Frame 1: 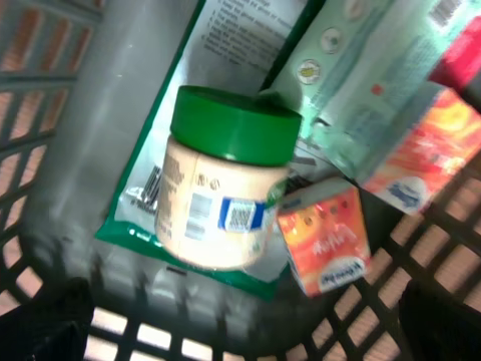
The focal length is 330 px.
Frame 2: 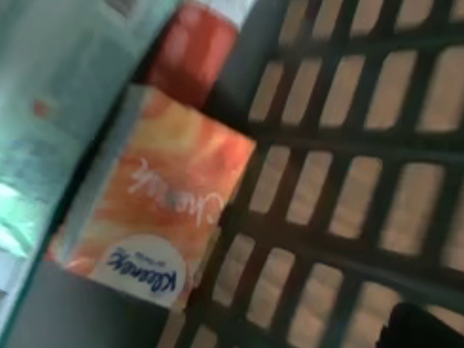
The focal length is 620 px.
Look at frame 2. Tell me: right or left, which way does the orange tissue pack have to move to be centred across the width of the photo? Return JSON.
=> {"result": "right"}
